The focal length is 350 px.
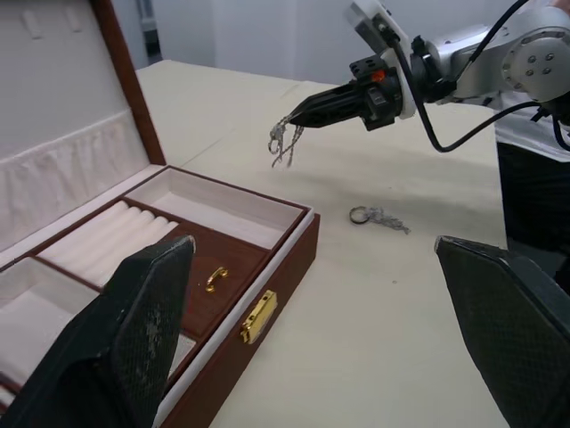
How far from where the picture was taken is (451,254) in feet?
0.31

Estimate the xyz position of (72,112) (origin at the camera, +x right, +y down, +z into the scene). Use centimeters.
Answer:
(-18.0, -8.3, 29.3)

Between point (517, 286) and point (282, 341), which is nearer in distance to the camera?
point (517, 286)

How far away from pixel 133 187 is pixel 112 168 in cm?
3.3

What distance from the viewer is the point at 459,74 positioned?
306mm

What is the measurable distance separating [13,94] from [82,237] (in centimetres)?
11.4

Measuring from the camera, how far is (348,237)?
0.35 m

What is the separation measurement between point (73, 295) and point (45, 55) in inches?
7.28

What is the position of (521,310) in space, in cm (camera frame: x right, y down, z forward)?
(4.5, 1.9, 6.6)

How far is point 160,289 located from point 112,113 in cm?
30.5

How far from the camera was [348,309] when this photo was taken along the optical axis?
0.927 feet

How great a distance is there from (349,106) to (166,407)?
0.27 metres

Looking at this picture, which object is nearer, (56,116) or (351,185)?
(56,116)

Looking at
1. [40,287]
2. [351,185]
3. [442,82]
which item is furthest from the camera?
[351,185]

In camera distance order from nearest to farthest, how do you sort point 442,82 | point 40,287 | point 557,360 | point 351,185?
point 557,360, point 40,287, point 442,82, point 351,185

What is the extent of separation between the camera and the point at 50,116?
0.910 feet

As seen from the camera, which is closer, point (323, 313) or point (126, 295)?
point (126, 295)

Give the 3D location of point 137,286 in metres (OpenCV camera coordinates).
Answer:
(-0.028, 0.014, 0.067)

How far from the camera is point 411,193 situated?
421 mm

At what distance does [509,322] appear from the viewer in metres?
0.07

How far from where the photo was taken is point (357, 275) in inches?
12.35

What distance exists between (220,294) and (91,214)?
0.471 ft

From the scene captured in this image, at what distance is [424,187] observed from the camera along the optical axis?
17.06 inches
